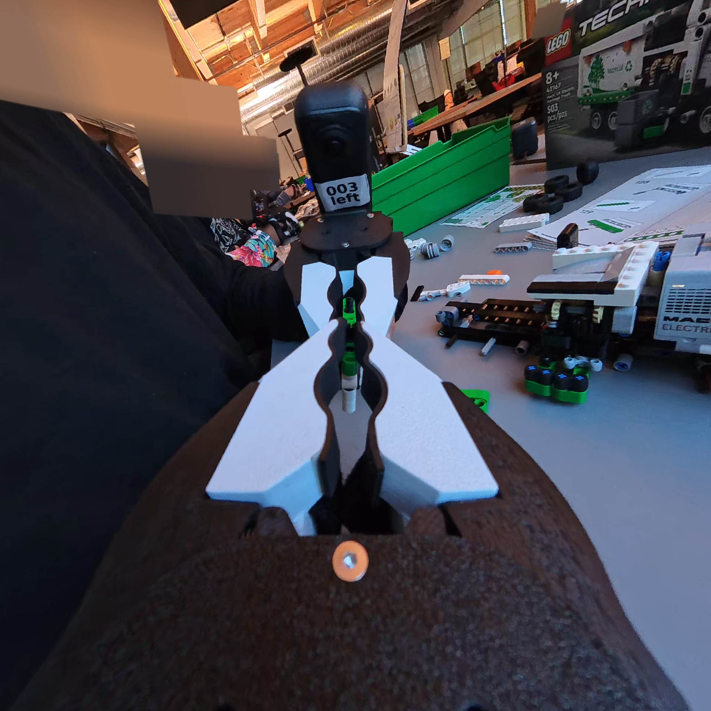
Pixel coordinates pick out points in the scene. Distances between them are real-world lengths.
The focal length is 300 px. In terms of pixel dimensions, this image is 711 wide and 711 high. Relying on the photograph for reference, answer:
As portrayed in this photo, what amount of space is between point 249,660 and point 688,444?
19.4 cm

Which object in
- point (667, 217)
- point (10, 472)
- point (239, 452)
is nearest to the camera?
point (239, 452)

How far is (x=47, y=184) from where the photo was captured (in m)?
0.206

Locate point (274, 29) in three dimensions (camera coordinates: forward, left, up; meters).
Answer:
(4.793, 1.300, 5.233)

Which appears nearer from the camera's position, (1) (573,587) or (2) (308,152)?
(1) (573,587)

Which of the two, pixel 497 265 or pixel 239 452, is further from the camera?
pixel 497 265

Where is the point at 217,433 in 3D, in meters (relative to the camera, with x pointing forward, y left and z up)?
(0.078, 0.036, -0.020)

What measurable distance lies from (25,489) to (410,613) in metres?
0.200

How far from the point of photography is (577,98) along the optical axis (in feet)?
1.410

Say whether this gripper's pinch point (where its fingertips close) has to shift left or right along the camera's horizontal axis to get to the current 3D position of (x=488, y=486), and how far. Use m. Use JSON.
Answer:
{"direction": "right", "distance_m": 0.030}

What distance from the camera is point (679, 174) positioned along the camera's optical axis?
31.9 centimetres

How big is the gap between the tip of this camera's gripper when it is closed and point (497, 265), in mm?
264

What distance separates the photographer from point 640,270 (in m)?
0.149

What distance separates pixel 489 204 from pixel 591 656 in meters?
0.587

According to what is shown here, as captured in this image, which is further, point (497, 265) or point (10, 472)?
point (497, 265)

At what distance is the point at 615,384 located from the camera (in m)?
0.174

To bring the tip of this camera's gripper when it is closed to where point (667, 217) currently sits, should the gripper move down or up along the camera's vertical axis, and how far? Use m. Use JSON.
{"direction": "up", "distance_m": 0.107}

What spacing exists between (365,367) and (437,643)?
0.072 meters

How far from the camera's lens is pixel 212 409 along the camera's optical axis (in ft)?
0.885

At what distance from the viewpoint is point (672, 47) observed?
0.331 meters

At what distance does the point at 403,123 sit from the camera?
1.010 metres

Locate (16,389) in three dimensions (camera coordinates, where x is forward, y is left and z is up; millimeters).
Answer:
(154, 175, -18)

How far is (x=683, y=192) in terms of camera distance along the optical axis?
29.1 centimetres

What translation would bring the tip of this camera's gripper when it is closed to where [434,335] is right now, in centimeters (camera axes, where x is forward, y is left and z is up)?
(13.2, -7.6, 0.4)

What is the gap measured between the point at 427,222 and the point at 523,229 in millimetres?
211

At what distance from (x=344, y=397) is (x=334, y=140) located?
163 millimetres

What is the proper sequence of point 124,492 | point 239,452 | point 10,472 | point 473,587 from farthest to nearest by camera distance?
1. point 124,492
2. point 10,472
3. point 239,452
4. point 473,587
